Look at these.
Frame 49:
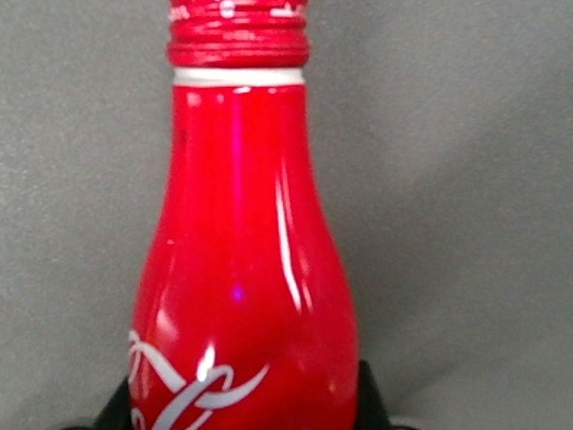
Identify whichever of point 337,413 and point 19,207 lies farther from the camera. point 19,207
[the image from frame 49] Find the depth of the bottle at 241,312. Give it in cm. 10.5
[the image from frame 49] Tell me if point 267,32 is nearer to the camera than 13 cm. yes
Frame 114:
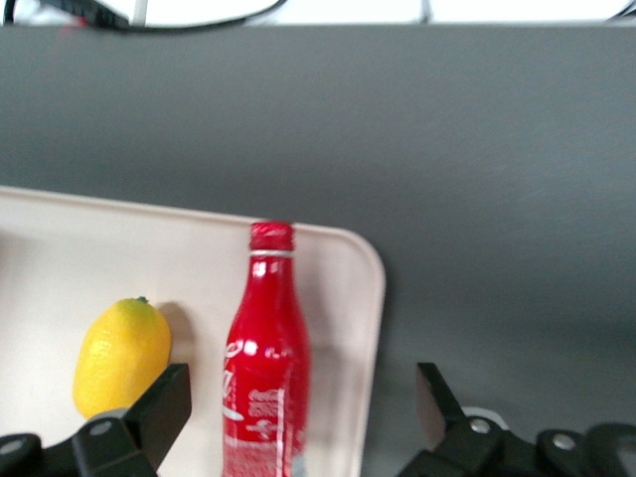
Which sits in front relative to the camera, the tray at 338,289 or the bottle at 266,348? bottle
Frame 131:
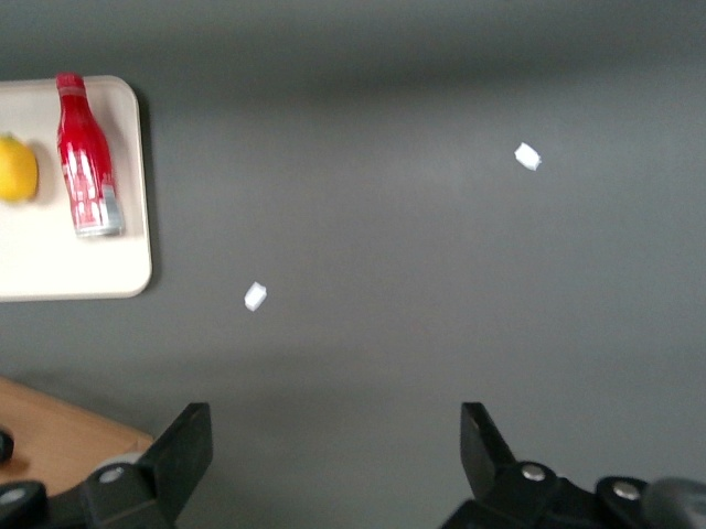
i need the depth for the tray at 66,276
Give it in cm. 54.6
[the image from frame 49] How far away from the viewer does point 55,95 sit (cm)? 13.3
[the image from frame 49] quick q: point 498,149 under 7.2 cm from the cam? no
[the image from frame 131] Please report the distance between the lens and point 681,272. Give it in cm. 52.2
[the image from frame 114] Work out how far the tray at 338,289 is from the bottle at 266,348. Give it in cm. 7.4
